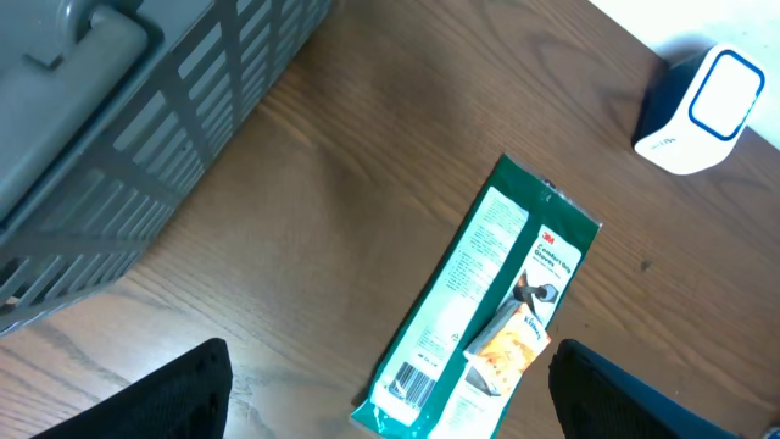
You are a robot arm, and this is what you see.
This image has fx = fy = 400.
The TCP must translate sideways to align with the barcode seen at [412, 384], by 18 millimetres to the right.
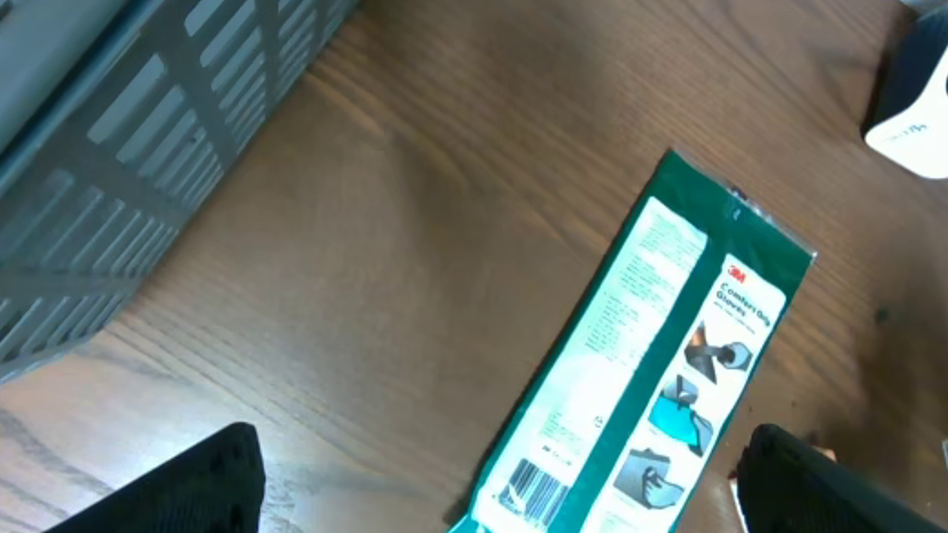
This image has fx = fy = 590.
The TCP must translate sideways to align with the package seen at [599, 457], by 60 millimetres to the right.
